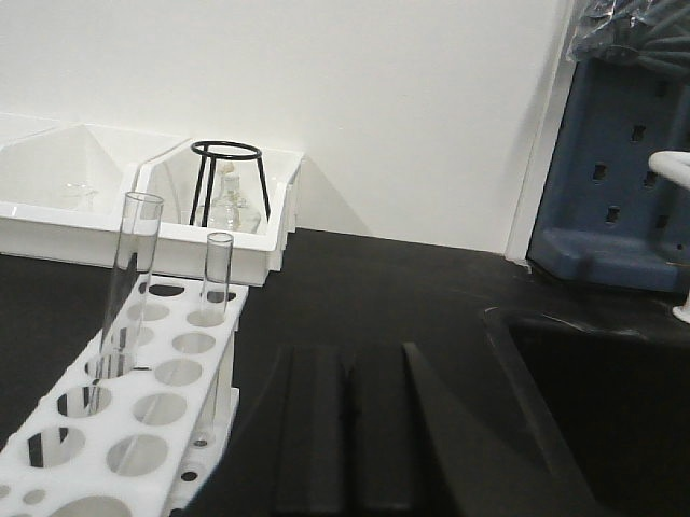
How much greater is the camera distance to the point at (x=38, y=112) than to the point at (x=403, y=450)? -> about 0.662 m
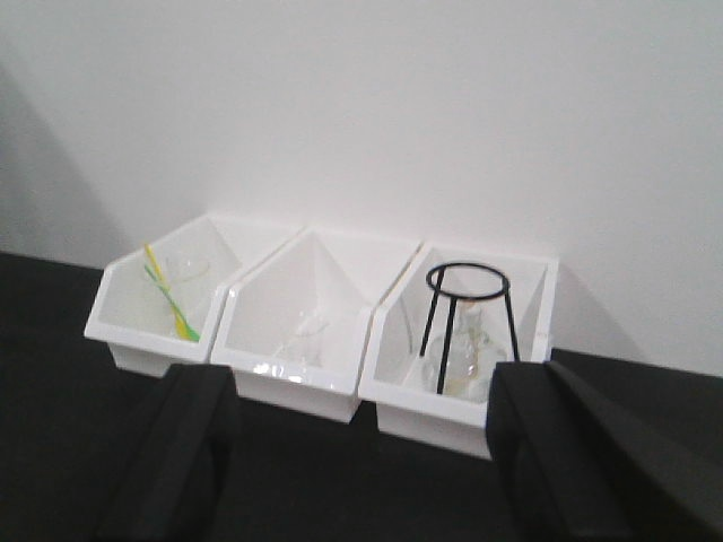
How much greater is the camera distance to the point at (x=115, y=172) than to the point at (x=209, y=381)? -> about 0.713 m
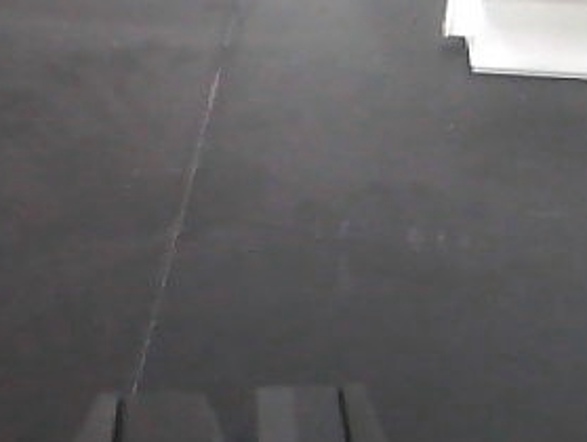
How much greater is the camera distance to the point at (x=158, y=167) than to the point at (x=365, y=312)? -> about 0.079 m
